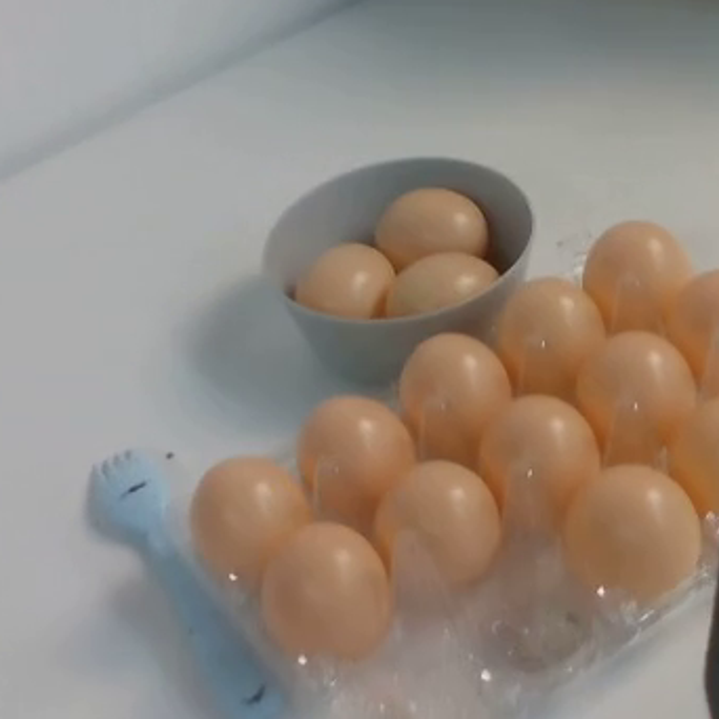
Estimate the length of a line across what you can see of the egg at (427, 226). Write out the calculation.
Physical size ≈ 5.1 cm
Edge pixels: (374, 235), (484, 218)
Apparent size = √((484 - 374)² + (235 - 218)²) = 111 px
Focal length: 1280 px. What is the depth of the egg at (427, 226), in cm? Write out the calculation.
Depth = focal length × physical size / apparent size = 1280 × 5.1 / 111 = 58.8 cm
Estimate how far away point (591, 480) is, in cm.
43.6
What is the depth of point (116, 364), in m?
0.619
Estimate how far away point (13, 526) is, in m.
0.550
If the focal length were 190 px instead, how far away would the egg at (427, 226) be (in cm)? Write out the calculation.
Depth = focal length × physical size / apparent size = 190 × 5.1 / 111 = 8.7 cm
